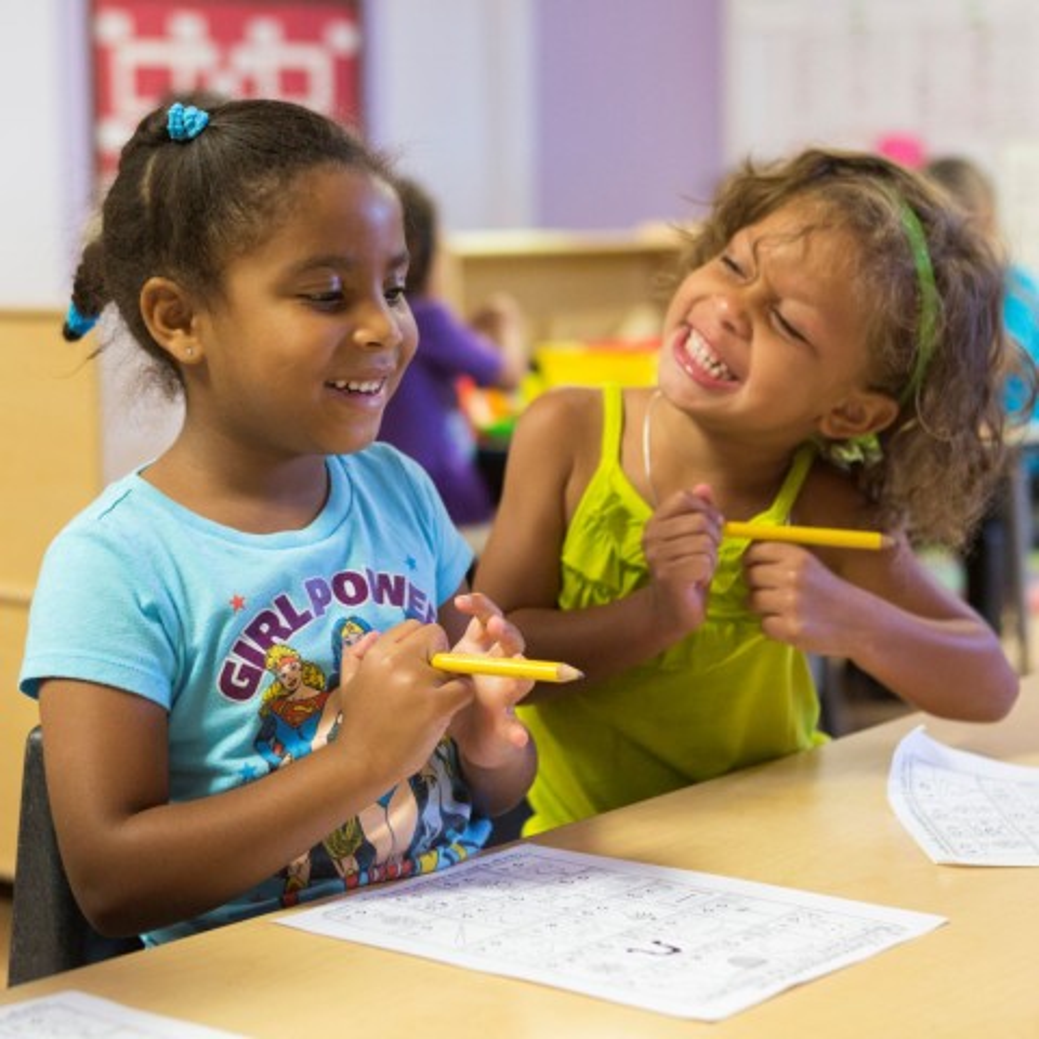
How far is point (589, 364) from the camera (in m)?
4.043
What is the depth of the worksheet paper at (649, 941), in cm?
103.6
